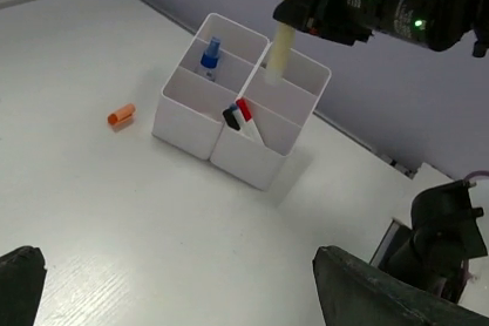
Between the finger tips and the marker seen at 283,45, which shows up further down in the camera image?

the finger tips

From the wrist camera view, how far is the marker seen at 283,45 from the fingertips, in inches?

17.4 in

